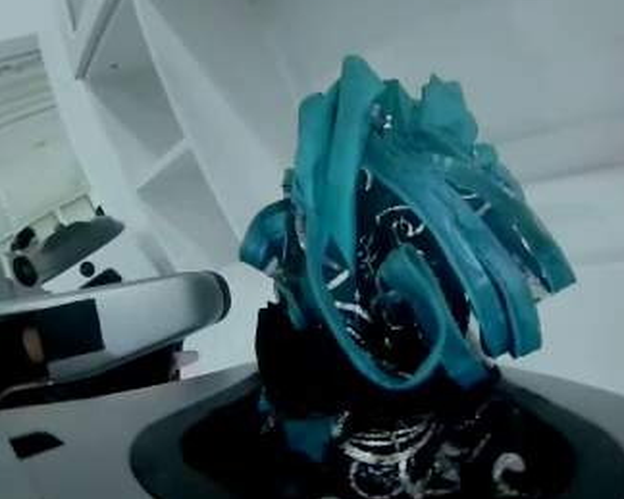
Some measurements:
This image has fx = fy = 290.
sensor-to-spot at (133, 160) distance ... 58.3 centimeters
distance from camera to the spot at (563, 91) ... 27.3 centimeters
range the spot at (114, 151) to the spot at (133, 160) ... 4.5 centimeters
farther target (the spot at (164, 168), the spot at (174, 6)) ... the spot at (164, 168)
